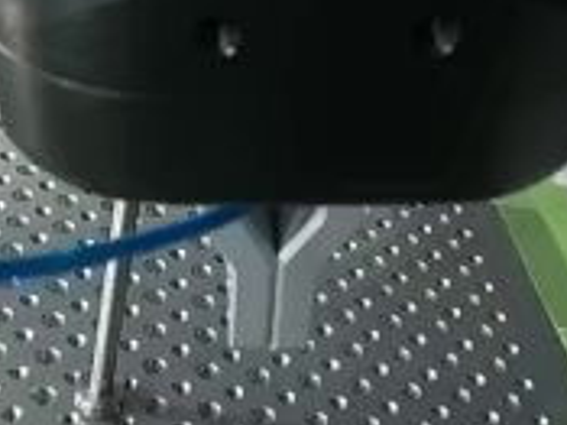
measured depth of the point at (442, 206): 20in.
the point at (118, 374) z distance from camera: 14in.
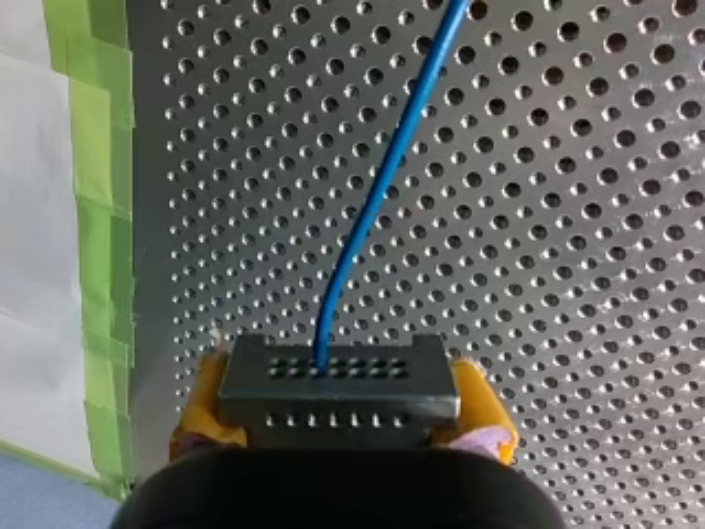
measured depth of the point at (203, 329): 19in.
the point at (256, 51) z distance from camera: 13in.
